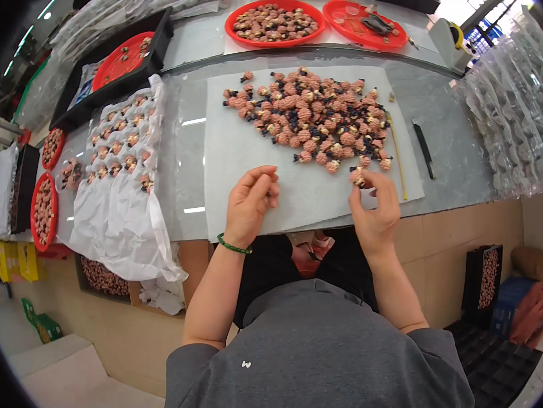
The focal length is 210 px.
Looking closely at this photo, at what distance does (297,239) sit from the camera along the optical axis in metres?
0.837

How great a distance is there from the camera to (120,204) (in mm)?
308

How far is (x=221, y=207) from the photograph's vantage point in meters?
0.344

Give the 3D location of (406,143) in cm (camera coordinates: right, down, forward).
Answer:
(26.3, -12.1, 33.6)

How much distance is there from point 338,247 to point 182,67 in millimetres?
650

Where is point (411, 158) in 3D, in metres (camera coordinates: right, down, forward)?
(0.272, -0.089, 0.333)

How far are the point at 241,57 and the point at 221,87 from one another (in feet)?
0.384

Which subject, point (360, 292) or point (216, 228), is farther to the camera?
point (360, 292)

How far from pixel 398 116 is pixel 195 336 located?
55.4cm

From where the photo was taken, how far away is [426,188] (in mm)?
328

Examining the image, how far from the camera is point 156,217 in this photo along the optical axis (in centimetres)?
30.2

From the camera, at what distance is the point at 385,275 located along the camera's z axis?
0.274 meters

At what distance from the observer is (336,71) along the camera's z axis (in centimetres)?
37.6

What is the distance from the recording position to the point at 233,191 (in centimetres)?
30.1

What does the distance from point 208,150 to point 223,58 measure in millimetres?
253

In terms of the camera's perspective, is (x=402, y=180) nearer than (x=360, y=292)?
Yes

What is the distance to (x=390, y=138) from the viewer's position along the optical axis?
33.9 cm

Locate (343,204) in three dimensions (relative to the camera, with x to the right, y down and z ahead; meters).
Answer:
(0.121, 0.001, 0.337)

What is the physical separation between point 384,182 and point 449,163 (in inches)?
10.31

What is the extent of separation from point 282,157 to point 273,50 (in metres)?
0.289
